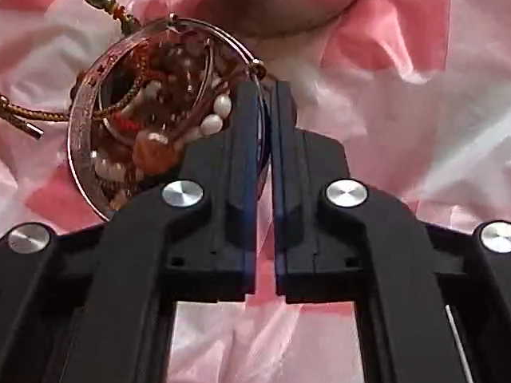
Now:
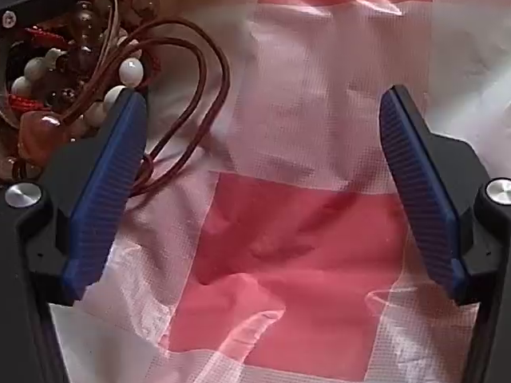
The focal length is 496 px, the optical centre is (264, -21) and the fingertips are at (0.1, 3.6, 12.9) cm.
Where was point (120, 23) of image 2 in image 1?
[214, 69]
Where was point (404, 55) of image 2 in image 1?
[422, 110]
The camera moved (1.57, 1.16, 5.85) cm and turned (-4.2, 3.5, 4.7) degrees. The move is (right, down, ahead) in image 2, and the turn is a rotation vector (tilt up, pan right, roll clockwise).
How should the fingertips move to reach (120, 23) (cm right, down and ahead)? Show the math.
In image 1: (214, 69)
Lens distortion: small
Without the rotation = (214, 69) rotated by (4.2, -3.5, -4.7) degrees = (190, 37)
Shift in x = 190 - 120 = 70 px
Pixels from centre = 190 - 264 = -74 px
Depth = (focal length × move right - pixels from centre × move ahead) / shift = (496 × 1.57 - (-74) × 5.85) / 70 = (778.72 - (-432.9)) / 70 = 1211.62 / 70 = 17.3 cm
Right of the camera ≈ -5.2 cm
Down from the camera ≈ 1.6 cm
Offset = (right, down, depth) - fingertips = (-5.2, 1.6, 17.3) - (0.1, 3.6, 12.9) = (-5.3, -2.0, 4.4) cm
Would closing now pinch that exact spot? no
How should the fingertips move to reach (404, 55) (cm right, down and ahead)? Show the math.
In image 1: (422, 110)
Lens distortion: too large to triangulate
Depth by eye ≈ 13.8 cm
Right of the camera = (x - centre x) × depth / focal length = (404 - 264) × 13.8 / 496 = 3.9 cm
Down from the camera = (y - centre y) × depth / focal length = (55 - (-21)) × 13.8 / 496 = 2.1 cm
Offset = (right, down, depth) - fingertips = (3.9, 2.1, 13.8) - (0.1, 3.6, 12.9) = (3.8, -1.5, 0.9) cm
Would closing now pinch that exact spot? maybe
